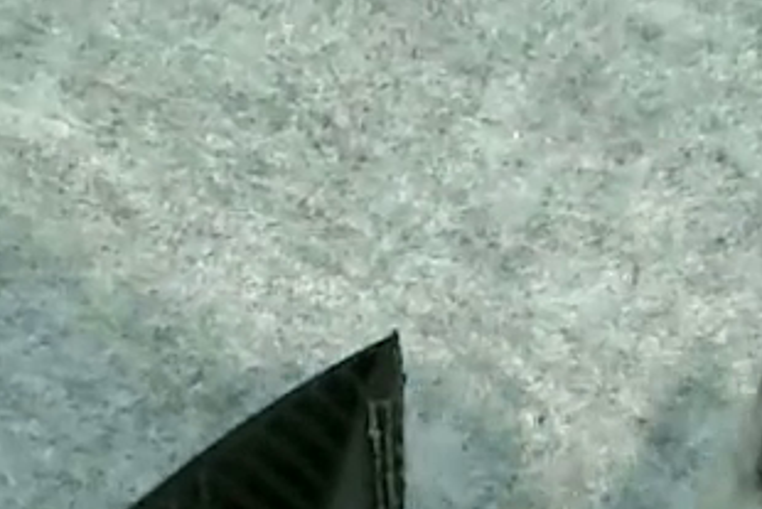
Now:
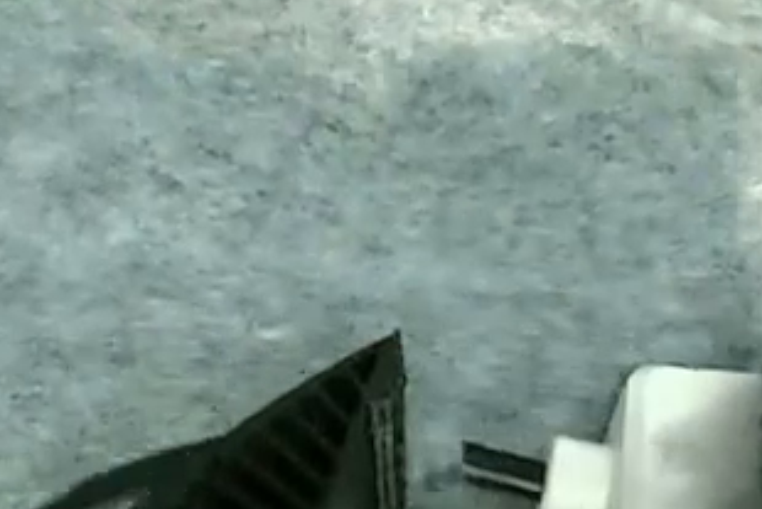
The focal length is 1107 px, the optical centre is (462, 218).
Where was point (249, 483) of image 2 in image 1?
on the gripper
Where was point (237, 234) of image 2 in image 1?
out of view
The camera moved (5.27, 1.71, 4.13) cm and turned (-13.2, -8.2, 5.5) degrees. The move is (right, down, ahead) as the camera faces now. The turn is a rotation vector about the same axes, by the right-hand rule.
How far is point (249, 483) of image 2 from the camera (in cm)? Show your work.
Match in image 1: it moves with the camera, so can't triangulate
Depth ≈ 10.5 cm
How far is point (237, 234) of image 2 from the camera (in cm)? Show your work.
Match in image 1: out of view, so can't triangulate
Depth ≈ 12.7 cm
